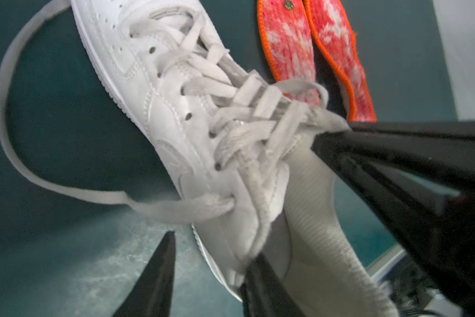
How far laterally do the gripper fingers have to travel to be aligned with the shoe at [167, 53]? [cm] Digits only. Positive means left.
2.4
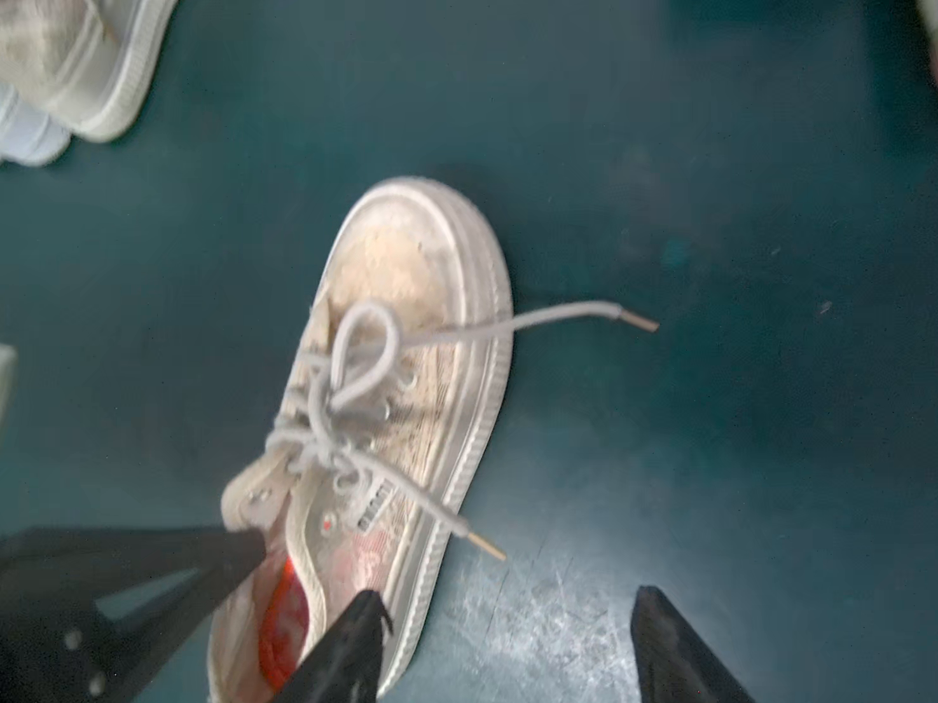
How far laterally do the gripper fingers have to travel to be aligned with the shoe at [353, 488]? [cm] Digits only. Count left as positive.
6.5
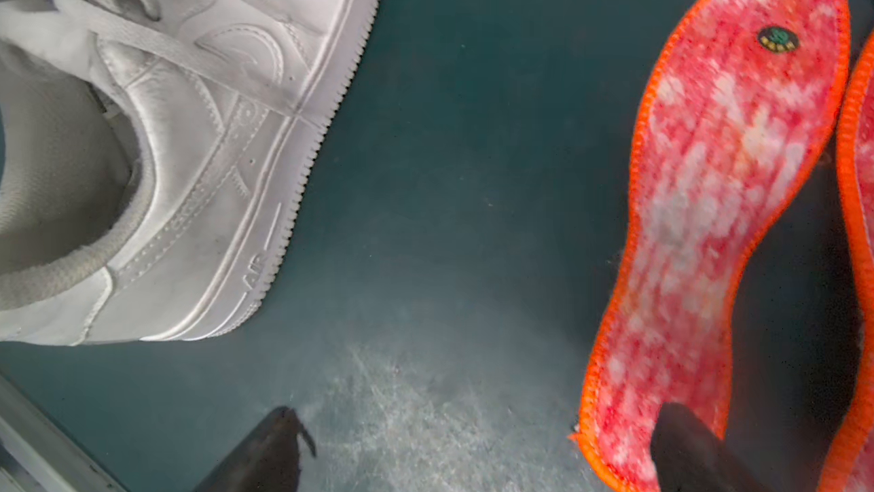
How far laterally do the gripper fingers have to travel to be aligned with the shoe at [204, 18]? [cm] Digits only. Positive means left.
12.0
